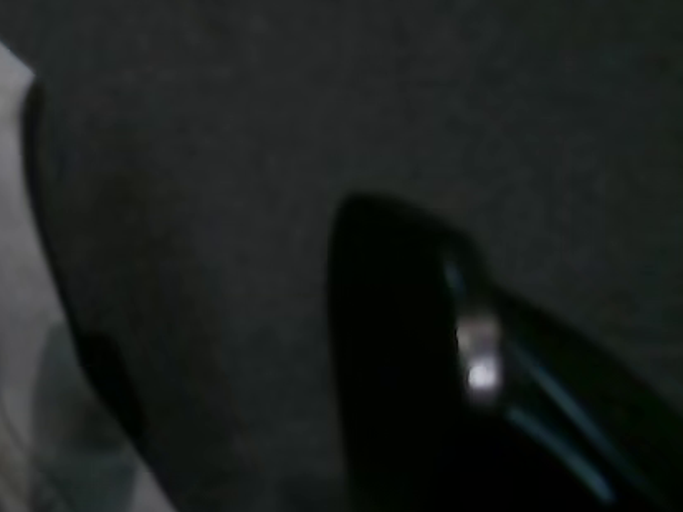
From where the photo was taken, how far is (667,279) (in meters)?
0.204

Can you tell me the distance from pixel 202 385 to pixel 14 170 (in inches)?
2.36

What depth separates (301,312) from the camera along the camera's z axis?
19.3cm

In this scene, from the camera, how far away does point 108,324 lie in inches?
7.37

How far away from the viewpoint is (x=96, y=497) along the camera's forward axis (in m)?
0.178

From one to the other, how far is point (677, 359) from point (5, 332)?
0.447ft

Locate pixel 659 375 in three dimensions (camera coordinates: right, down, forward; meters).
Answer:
(0.061, 0.025, 0.202)

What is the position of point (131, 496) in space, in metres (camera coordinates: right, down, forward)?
(-0.043, 0.049, 0.179)

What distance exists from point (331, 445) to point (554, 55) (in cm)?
9.1

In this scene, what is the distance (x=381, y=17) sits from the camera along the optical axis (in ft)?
0.652

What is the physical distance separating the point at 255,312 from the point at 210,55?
55mm

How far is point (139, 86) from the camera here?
0.191 m

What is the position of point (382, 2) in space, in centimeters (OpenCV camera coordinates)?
(0.7, -5.2, 19.9)

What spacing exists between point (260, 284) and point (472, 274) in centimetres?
11.0

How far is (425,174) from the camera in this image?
0.198 metres

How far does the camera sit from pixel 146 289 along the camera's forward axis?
189 mm

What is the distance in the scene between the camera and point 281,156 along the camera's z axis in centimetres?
19.4

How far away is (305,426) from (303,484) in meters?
0.012
